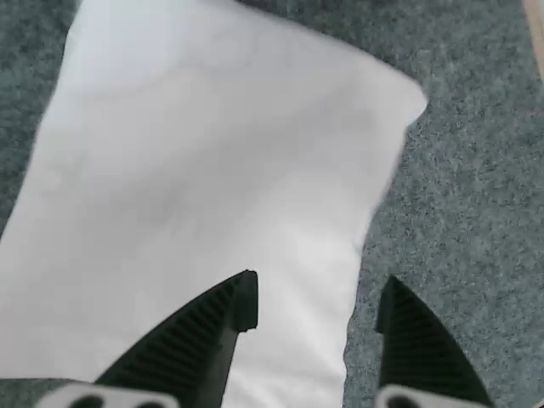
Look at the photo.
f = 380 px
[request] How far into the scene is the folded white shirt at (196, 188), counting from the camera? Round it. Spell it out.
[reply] Seventeen centimetres
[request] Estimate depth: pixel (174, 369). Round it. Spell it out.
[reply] Eight centimetres
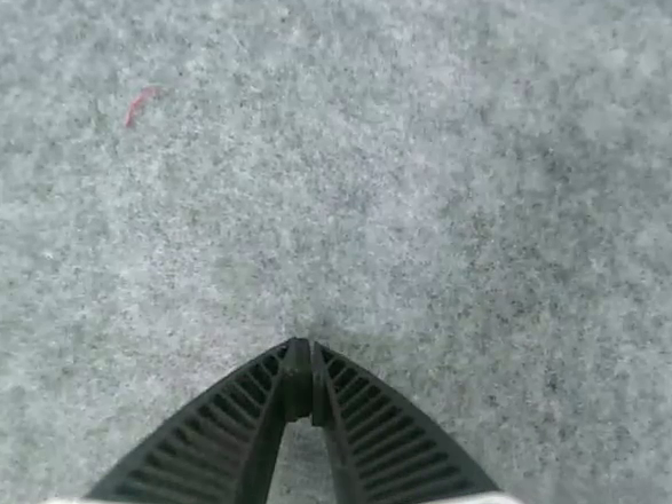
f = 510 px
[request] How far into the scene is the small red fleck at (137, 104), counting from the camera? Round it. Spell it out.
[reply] Fourteen centimetres
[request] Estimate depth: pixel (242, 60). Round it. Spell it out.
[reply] Fifteen centimetres
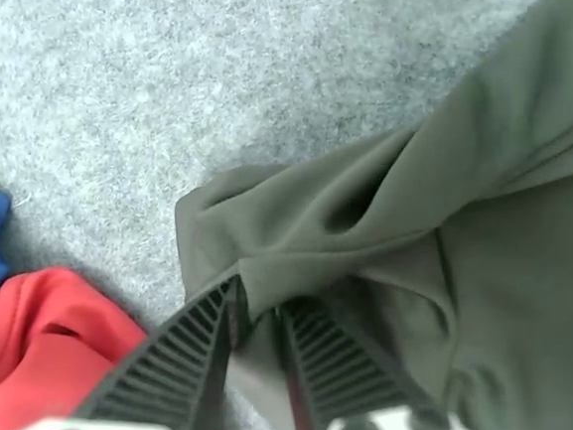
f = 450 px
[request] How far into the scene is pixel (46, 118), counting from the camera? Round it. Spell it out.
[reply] Twenty-one centimetres
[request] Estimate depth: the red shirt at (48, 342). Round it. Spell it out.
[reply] Seventeen centimetres
